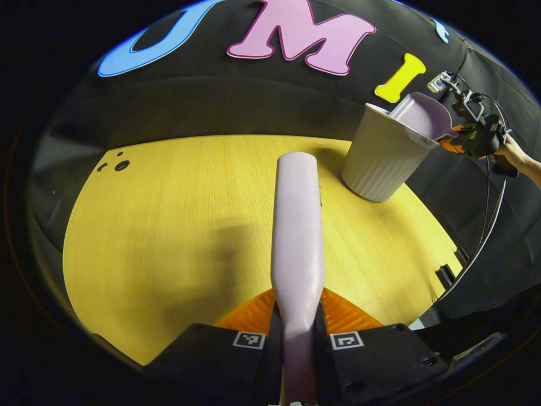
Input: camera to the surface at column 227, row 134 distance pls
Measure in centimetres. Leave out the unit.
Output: 60.8
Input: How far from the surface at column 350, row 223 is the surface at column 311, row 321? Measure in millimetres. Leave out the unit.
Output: 367
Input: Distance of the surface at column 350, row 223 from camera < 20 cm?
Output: no
